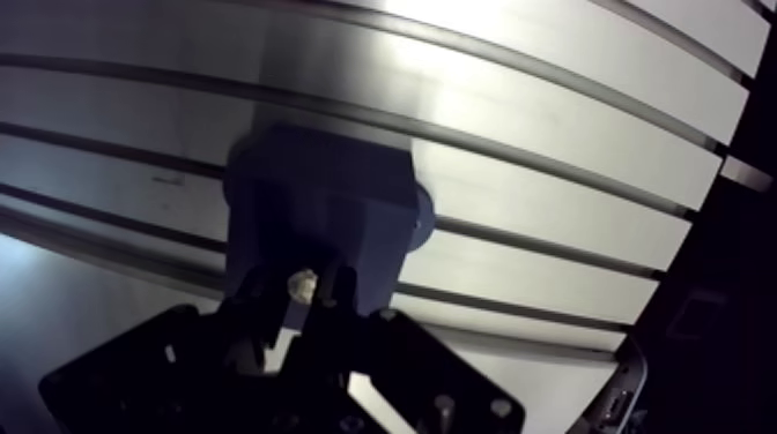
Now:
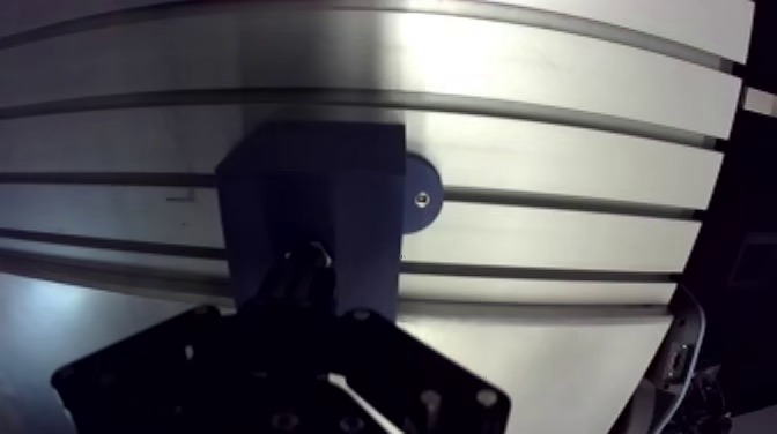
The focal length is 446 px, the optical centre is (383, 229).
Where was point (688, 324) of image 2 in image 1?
[630, 372]
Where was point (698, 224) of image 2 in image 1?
[656, 283]
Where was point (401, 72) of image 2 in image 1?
[413, 99]
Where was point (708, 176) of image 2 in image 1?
[673, 241]
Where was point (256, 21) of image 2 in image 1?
[282, 21]
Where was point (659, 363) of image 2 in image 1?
[598, 404]
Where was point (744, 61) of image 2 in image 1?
[727, 143]
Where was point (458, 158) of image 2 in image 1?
[449, 190]
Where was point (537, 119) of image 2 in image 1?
[529, 165]
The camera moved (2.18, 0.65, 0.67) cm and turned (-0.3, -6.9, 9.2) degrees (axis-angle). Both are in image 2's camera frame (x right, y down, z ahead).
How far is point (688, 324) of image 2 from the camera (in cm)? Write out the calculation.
Same point in image 1: (630, 372)
Lens distortion: too large to triangulate
Estimated depth ~ 27.3 cm
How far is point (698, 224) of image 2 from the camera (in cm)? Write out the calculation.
Same point in image 1: (656, 283)
Lens distortion: too large to triangulate
Estimated depth ~ 24.2 cm
